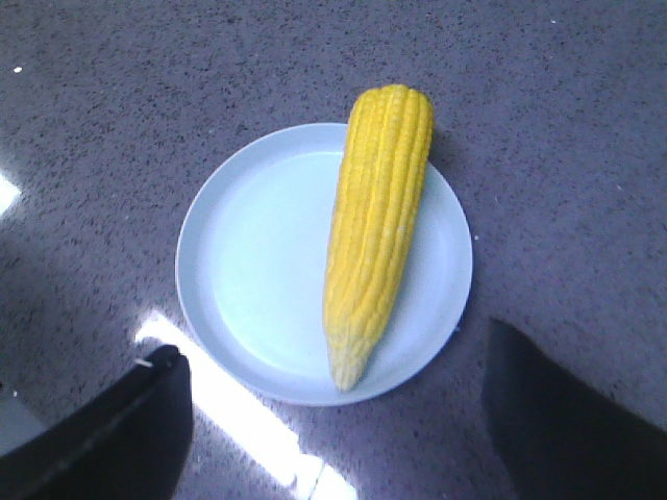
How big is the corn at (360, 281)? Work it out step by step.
Actual size ≈ 17.9 cm
Edge pixels: (339, 388), (399, 85)
Size in pixels = √((399 − 339)² + (388 − 85)²) = 309 px
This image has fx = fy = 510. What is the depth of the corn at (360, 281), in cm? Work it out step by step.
Distance from the camera = focal length × actual size ÷ size in pixels = 510 × 17.9 ÷ 309 = 29.5 cm
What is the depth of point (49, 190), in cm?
36.9
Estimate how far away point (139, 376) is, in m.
0.097
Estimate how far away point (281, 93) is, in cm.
38.0
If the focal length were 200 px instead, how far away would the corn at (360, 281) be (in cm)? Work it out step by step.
Distance from the camera = focal length × actual size ÷ size in pixels = 200 × 17.9 ÷ 309 = 11.6 cm
